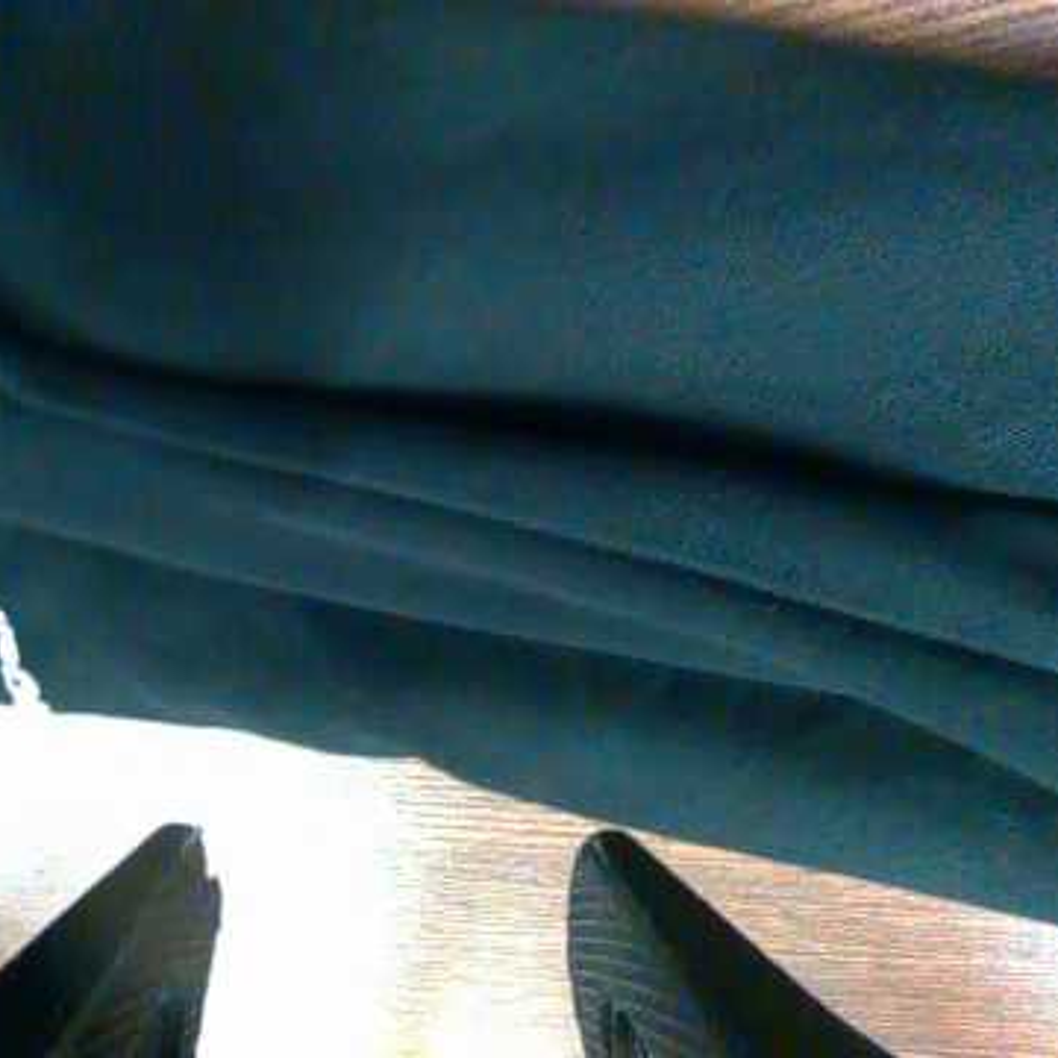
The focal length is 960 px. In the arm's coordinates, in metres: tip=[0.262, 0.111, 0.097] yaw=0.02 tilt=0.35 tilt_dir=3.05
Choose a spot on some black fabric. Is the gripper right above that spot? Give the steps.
Black fabric: at (621, 409)
Spot straight below the gripper: (539, 582)
Offset right in the picture ≈ 0.010 m
Offset up in the picture ≈ 0.028 m
Picture right, in the arm's axes = (cos(yaw), sin(yaw)) = (cos(0.02), sin(0.02)) = (1.000, 0.020)
Picture up, in the arm's axes = (-sin(yaw), cos(yaw)) = (-0.020, 1.000)
Move = offset right × picture right + offset up × picture up = 0.010 × (1.000, 0.020) + 0.028 × (-0.020, 1.000) = (0.009, 0.028) m
Goal = tip + move = (0.262, 0.111) + (0.009, 0.028) = (0.271, 0.139) m
Length of the move = √(0.009² + 0.028²) = 0.029 m
Lined up (within 0.02 m)? 0.029 ≥ 0.02, so no
